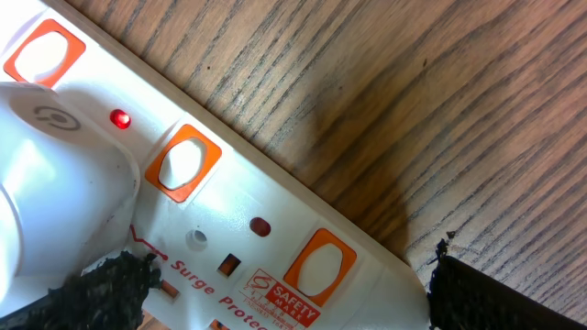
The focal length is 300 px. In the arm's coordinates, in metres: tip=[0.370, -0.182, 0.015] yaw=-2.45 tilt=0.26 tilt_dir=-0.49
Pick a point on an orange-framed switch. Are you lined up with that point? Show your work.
Orange-framed switch: at (323, 241)
Going straight down, the gripper lands at: (290, 272)
Error right in the image ≈ 0.010 m
Error up in the image ≈ 0.010 m
Image right, in the arm's axes = (cos(yaw), sin(yaw)) = (cos(-2.45), sin(-2.45)) = (-0.770, -0.638)
Image up, in the arm's axes = (-sin(yaw), cos(yaw)) = (0.638, -0.770)
Move = error right · image right + error up · image up = 0.010 · (-0.770, -0.638) + 0.010 · (0.638, -0.770) = (-0.001, -0.014) m
Target = tip + move = (0.370, -0.182) + (-0.001, -0.014) = (0.369, -0.196) m
Length of the move = √((-0.001)² + (-0.014)²) = 0.014 m
Lined up (within 0.02 m)? 0.014 < 0.02, so yes
